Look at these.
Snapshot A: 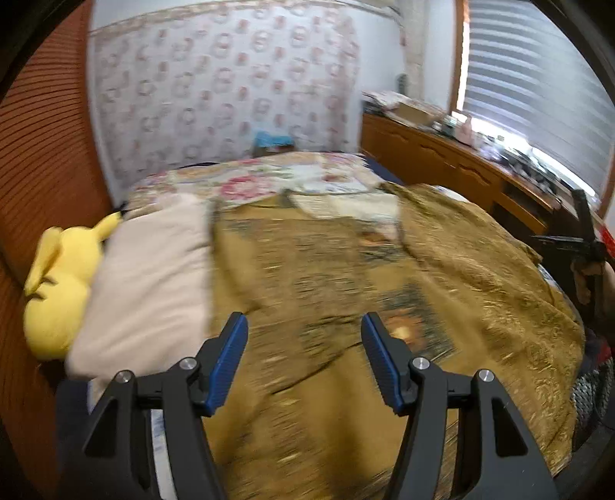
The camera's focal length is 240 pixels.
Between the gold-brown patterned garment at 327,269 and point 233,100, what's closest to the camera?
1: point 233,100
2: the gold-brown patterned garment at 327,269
2
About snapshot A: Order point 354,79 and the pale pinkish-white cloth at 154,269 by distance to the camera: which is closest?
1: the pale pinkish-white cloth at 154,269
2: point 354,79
1
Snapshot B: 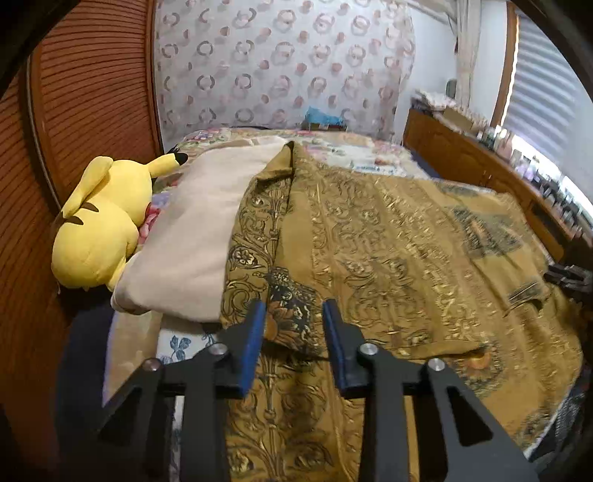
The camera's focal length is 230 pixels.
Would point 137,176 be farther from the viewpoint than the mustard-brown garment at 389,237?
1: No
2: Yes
2
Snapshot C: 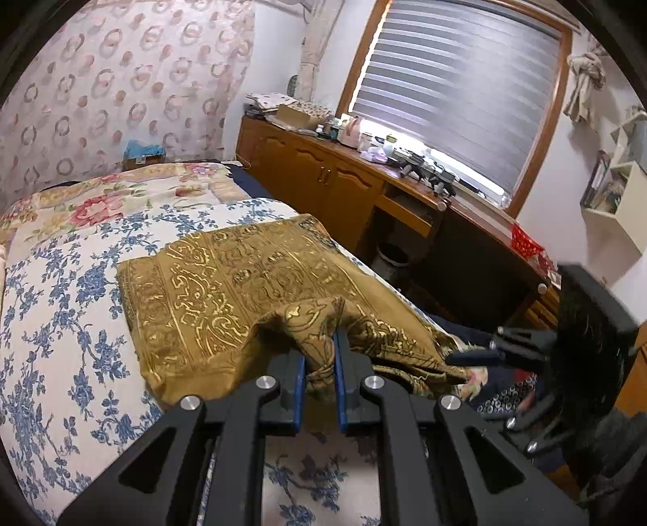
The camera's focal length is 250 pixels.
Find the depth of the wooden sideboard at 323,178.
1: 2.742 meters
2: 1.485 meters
2
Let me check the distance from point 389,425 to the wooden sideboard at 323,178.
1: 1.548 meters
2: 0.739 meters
1
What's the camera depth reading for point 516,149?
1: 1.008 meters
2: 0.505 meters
1
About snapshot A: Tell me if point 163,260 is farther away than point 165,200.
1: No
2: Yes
1
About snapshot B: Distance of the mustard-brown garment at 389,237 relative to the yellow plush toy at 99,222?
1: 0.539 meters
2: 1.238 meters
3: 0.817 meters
1
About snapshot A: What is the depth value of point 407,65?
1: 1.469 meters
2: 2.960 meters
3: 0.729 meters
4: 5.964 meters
1
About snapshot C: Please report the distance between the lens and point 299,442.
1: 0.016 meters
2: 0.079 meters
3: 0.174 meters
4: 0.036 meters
3
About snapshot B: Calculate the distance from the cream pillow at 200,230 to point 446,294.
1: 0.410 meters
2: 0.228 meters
2
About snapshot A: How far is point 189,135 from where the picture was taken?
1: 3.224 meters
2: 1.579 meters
2
